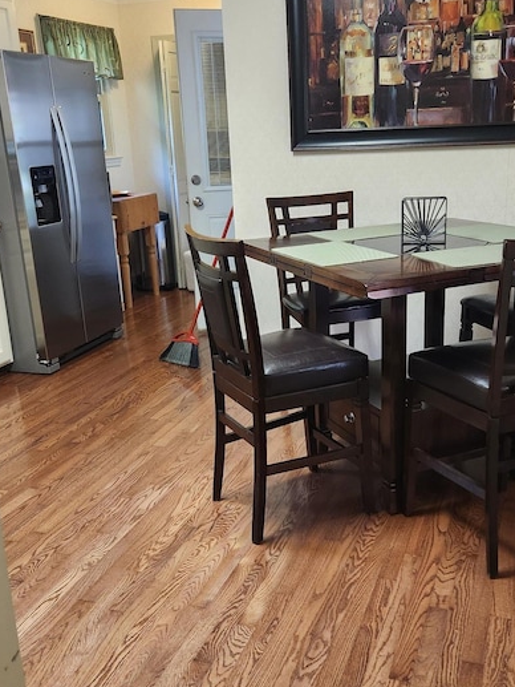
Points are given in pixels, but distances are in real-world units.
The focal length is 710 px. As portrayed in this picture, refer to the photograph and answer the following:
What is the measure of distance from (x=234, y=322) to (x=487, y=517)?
0.98 m

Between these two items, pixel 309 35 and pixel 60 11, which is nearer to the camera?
pixel 309 35

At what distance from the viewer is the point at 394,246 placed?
8.66 feet

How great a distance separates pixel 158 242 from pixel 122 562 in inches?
174

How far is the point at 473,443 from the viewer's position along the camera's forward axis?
2.55m

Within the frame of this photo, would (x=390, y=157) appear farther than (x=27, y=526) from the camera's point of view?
Yes

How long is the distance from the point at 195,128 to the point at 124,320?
1466mm

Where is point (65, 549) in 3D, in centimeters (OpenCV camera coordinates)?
(-64, 69, 239)

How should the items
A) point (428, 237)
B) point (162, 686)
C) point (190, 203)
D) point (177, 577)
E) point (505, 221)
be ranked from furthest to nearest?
point (190, 203) > point (505, 221) > point (428, 237) > point (177, 577) > point (162, 686)

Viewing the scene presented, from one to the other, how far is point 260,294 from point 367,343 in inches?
26.2

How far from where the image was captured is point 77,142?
173 inches

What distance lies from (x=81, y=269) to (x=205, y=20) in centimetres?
178

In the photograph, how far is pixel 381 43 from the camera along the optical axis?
135 inches

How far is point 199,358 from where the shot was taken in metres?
4.31

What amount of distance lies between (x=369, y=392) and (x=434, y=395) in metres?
0.28

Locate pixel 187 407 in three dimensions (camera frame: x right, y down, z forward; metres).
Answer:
(-0.35, 0.32, 3.59)

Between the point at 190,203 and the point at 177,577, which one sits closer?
the point at 177,577

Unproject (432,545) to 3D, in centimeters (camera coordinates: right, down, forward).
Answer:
(57, 66, 228)

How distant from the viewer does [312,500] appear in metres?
2.61

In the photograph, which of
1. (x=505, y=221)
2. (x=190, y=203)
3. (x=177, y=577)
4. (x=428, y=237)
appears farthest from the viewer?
(x=190, y=203)

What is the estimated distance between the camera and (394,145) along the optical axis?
3.53 metres

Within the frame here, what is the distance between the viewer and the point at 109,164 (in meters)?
6.19

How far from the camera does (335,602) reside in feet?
6.63
